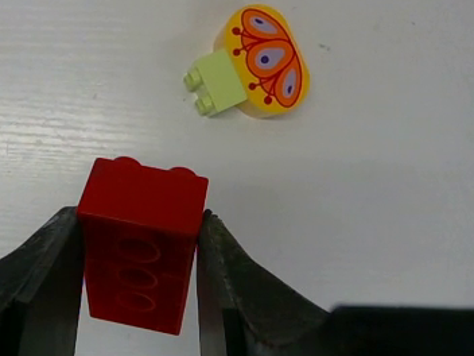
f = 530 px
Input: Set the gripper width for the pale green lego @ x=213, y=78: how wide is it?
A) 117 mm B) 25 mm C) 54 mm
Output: B
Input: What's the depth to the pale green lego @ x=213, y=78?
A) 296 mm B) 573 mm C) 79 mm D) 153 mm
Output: A
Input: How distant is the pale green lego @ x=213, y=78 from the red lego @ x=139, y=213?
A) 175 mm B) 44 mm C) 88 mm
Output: A
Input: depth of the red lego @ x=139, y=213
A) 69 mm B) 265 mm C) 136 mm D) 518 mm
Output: C
